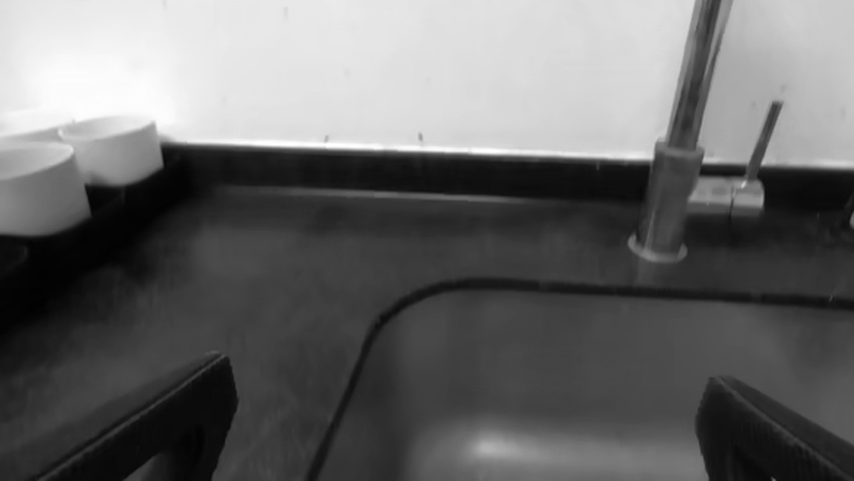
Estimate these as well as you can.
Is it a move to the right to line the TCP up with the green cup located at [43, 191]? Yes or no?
no

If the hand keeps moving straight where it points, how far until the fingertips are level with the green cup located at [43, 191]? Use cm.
26.5 cm

